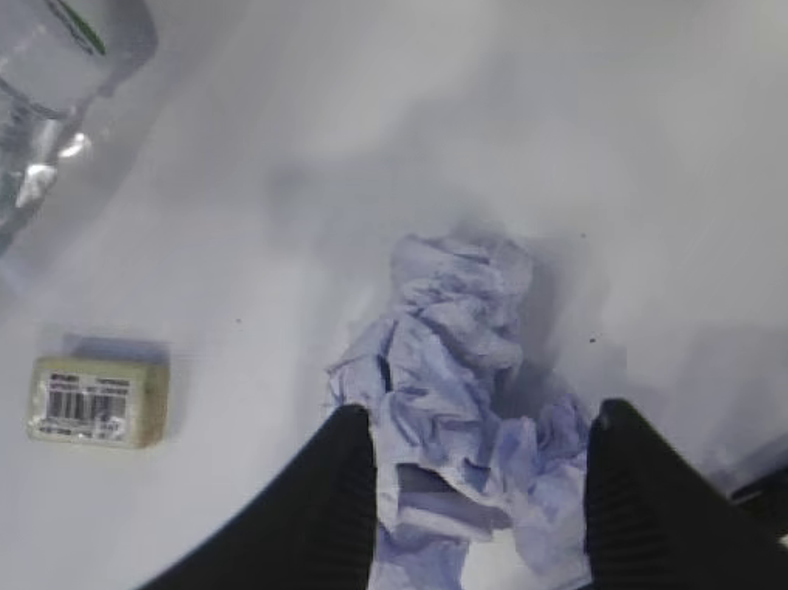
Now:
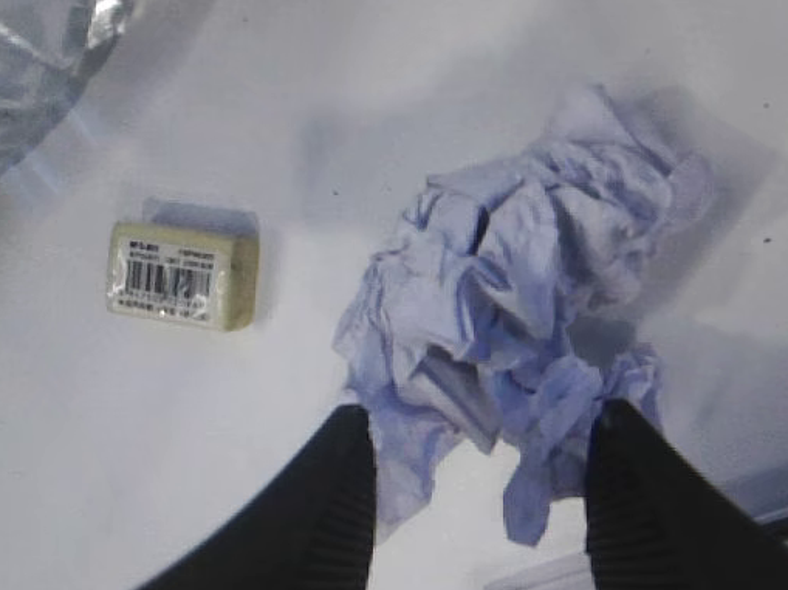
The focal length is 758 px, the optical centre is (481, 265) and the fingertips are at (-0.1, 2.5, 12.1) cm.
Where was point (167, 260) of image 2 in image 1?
[86, 389]
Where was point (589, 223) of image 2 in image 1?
[456, 320]
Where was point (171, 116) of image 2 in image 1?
[89, 261]
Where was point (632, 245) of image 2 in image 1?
[495, 319]
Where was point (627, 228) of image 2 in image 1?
[484, 309]
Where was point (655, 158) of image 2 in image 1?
[475, 258]
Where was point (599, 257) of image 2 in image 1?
[479, 340]
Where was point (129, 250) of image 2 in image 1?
[50, 382]
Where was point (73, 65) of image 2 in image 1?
[5, 224]
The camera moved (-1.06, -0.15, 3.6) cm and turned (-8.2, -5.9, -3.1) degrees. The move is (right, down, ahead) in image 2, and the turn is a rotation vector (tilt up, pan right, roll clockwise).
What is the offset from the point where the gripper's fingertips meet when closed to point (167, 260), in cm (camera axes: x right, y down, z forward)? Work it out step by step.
Match in image 1: (86, 389)
Lens distortion: small, but the point shifts too little to triangulate reliably
Depth ≈ 17.5 cm
Right of the camera = (x − centre x) × depth ÷ focal length = (167 − 481) × 17.5 ÷ 758 = -7.2 cm
Down from the camera = (y − centre y) × depth ÷ focal length = (260 − 265) × 17.5 ÷ 758 = -0.1 cm
Offset = (right, down, depth) − fingertips = (-7.2, -0.1, 17.5) − (-0.1, 2.5, 12.1) = (-7.1, -2.6, 5.4) cm
Between the fingers? no
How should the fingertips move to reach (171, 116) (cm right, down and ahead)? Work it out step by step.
Match in image 1: (89, 261)
Lens distortion: small, but the point shifts too little to triangulate reliably
Depth ≈ 18.6 cm
Right of the camera = (x − centre x) × depth ÷ focal length = (171 − 481) × 18.6 ÷ 758 = -7.6 cm
Down from the camera = (y − centre y) × depth ÷ focal length = (116 − 265) × 18.6 ÷ 758 = -3.7 cm
Offset = (right, down, depth) − fingertips = (-7.6, -3.7, 18.6) − (-0.1, 2.5, 12.1) = (-7.5, -6.2, 6.5) cm
Between the fingers? no
